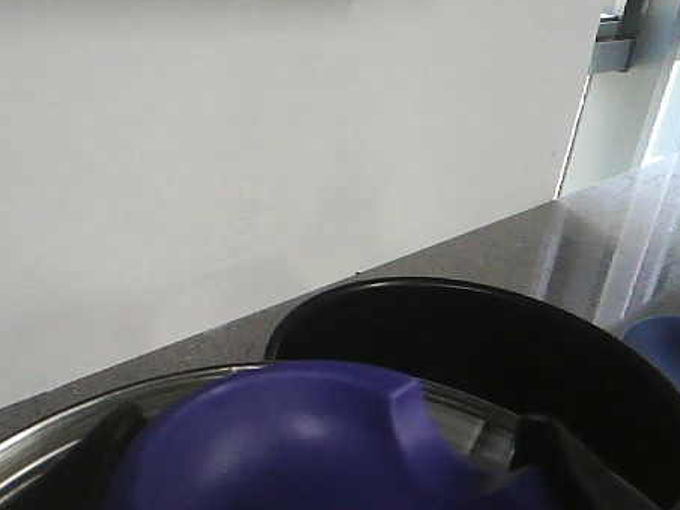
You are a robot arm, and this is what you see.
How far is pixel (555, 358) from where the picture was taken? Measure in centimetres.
36.4 centimetres
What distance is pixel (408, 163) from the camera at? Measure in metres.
0.654 metres
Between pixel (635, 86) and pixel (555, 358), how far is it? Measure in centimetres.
147.0 centimetres
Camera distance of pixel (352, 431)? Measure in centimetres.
10.2 centimetres
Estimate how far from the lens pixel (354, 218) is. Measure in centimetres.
63.0 centimetres
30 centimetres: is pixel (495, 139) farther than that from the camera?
yes
